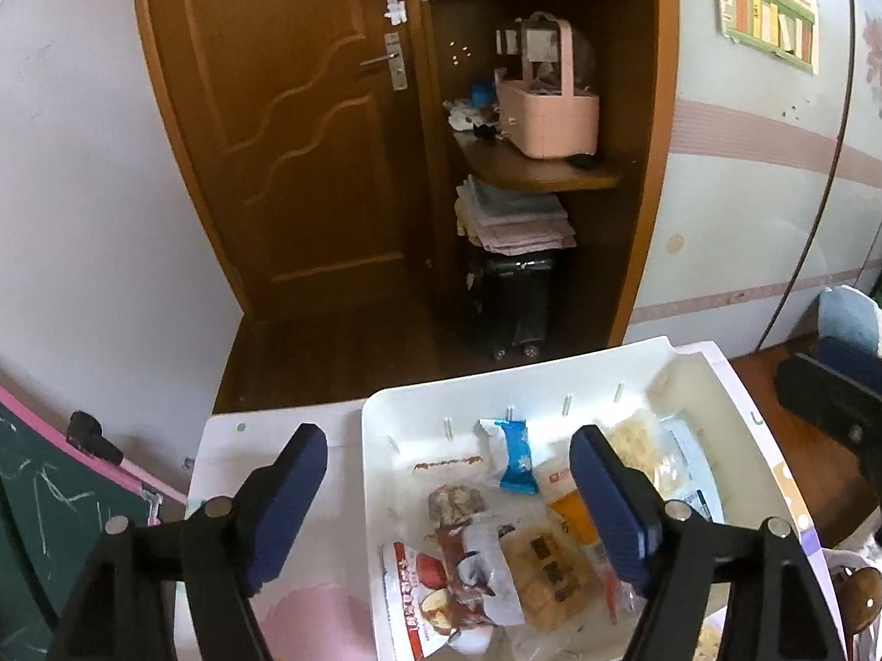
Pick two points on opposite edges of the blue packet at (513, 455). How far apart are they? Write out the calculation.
Real span ≈ 3.6 cm
Opposite edges: (491, 460), (530, 452)
Span in the image = sqrt((530 - 491)^2 + (460 - 452)^2) = 40 px
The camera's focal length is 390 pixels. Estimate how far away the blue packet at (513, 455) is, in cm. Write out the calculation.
Depth = focal length * real span / span in the image = 390 * 3.6 / 40 = 35.1 cm
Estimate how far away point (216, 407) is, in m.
1.157
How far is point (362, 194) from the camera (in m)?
1.246
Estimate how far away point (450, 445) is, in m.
0.363
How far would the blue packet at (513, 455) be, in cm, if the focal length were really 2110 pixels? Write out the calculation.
Depth = focal length * real span / span in the image = 2110 * 3.6 / 40 = 189.9 cm
